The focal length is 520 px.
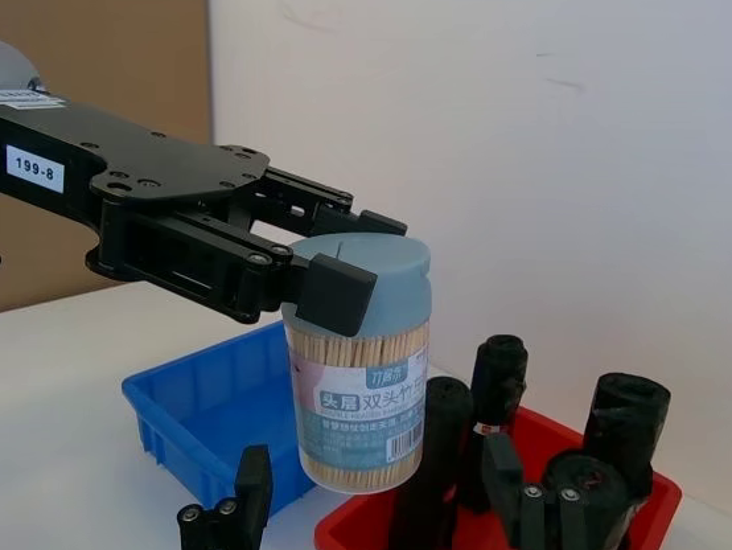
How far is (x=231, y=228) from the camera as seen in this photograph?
0.15 metres

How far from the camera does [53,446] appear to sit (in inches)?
19.26

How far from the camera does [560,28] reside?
1.582 feet

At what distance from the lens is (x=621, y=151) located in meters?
0.47

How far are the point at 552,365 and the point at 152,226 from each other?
51.0 centimetres

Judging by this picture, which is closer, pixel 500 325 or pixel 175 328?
pixel 500 325

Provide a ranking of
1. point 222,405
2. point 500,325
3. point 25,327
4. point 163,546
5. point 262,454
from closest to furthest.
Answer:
point 262,454 → point 163,546 → point 222,405 → point 500,325 → point 25,327

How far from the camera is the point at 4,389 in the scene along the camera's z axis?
22.09 inches

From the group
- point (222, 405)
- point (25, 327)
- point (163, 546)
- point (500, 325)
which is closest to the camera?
point (163, 546)

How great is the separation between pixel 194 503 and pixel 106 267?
35.9cm

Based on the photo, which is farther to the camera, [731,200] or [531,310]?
[531,310]

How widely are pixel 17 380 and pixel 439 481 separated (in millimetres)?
502

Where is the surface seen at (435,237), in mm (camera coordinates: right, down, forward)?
(83, -45, 628)

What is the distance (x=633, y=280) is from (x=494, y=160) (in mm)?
184

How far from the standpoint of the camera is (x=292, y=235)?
2.633ft

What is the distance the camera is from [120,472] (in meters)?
0.46

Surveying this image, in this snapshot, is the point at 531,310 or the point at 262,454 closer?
the point at 262,454

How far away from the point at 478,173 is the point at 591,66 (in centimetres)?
14.8

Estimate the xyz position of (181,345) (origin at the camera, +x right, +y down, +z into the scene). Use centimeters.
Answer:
(-23.5, 9.0, 65.8)

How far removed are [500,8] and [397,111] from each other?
15.9 centimetres

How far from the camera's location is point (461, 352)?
641 millimetres

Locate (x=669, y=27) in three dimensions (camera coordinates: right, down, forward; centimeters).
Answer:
(24.6, -20.1, 42.5)

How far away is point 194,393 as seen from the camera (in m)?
0.53
